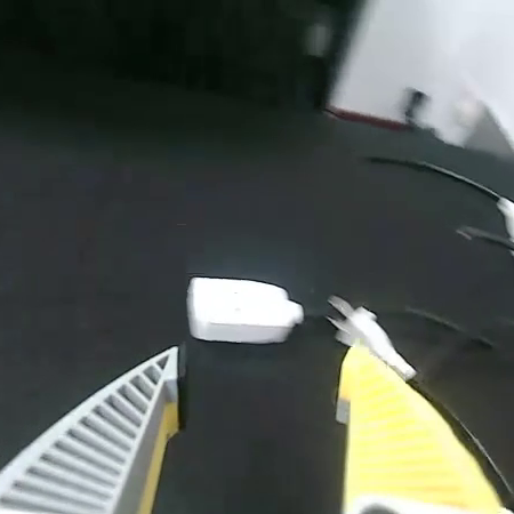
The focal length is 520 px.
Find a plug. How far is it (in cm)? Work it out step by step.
Position in the image: (234, 311)
Edges: (188, 308), (303, 314)
Apparent size = sqrt((303 - 188)^2 + (314 - 308)^2) = 115 px
True size: about 6.3 cm
Distance = focal length * true size / apparent size = 520 * 6.3 / 115 = 28.5 cm
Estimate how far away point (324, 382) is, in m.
0.274
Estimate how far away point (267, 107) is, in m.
0.437
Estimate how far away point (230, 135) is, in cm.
40.2
